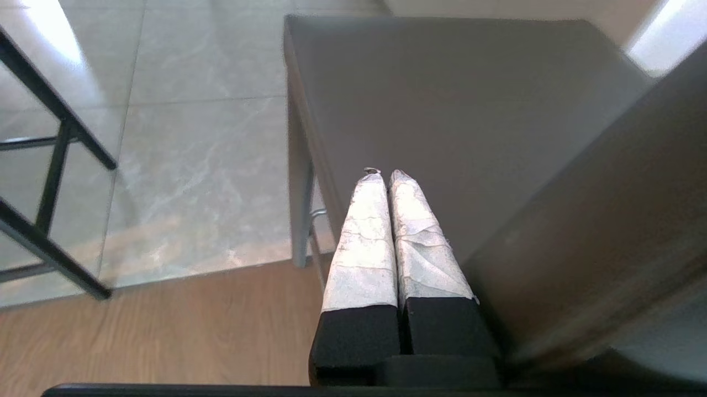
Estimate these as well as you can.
How far back from the lens is the surface at (52, 77)? 111.6 centimetres
How far back from the lens is the surface at (20, 93)? 105.5 centimetres
How far back from the lens is the surface at (24, 187)? 86.7 centimetres
